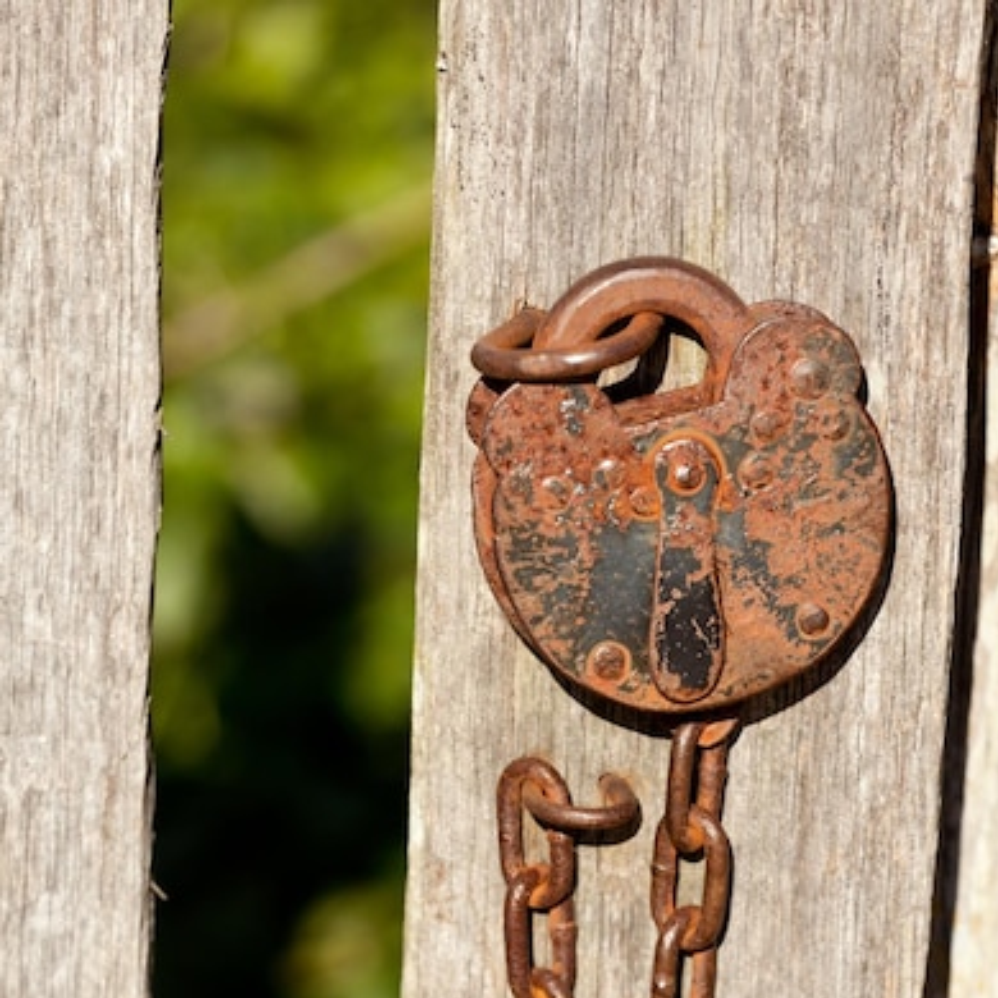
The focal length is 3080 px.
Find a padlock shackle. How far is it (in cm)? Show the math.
Position in the image: (651, 295)
Endpoints: (554, 305), (751, 313)
Size in pixels = √((751 - 554)² + (313 - 305)²) = 197 px
Physical size ≈ 3.5 cm
Distance from the camera = focal length · physical size / size in pixels = 3080 · 3.5 / 197 = 54.7 cm
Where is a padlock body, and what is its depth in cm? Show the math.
Position in the image: (692, 523)
Endpoints: (497, 589), (881, 456)
Size in pixels = √((881 - 497)² + (589 - 456)²) = 406 px
Physical size ≈ 7.2 cm
Distance from the camera = focal length · physical size / size in pixels = 3080 · 7.2 / 406 = 54.6 cm
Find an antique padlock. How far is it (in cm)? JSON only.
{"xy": [684, 648], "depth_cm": 54.8}
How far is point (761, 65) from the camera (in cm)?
54.7
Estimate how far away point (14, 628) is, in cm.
57.1
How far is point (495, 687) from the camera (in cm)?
56.9
